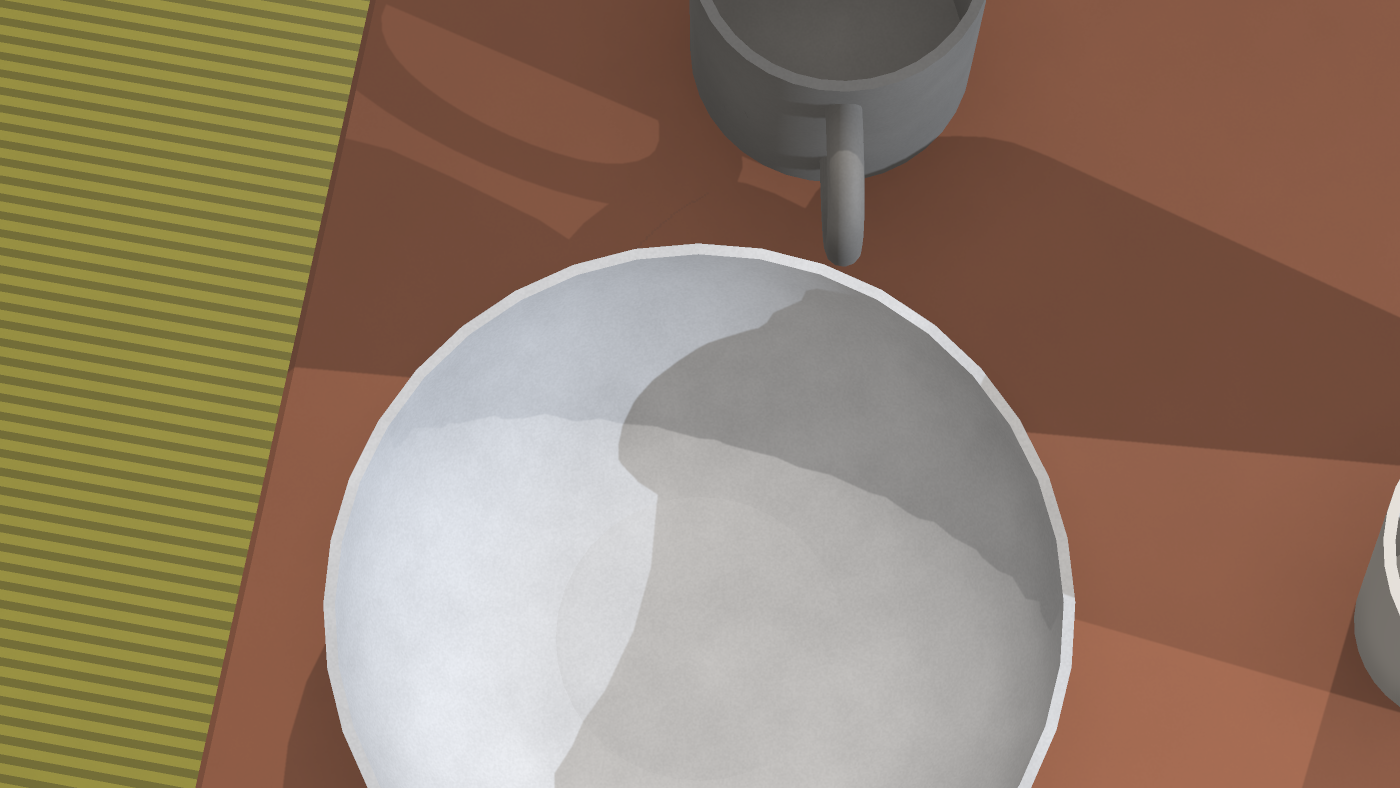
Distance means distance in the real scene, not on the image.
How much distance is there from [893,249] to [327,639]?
0.662ft

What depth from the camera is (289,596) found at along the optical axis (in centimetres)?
90.1

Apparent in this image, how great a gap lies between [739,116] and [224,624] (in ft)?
2.877

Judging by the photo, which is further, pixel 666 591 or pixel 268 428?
pixel 268 428

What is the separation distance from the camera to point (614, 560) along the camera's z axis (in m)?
0.900

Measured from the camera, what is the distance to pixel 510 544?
0.897 m

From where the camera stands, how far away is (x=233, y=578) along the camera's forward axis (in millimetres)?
1727

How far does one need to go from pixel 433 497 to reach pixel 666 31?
158 millimetres

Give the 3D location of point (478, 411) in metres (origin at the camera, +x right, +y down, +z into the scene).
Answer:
(-0.060, 0.005, 0.886)

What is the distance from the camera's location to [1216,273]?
0.924 metres

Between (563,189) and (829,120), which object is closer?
(829,120)

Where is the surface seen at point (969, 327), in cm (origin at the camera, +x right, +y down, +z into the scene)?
(7.6, -1.9, 92.0)

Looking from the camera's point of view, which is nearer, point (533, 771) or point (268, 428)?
point (533, 771)

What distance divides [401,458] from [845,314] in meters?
0.126

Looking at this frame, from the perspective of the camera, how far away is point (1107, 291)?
0.923 m

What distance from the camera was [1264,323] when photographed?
0.921m

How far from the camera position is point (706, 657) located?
2.929 feet

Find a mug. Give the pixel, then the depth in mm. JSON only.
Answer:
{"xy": [833, 111], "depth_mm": 867}
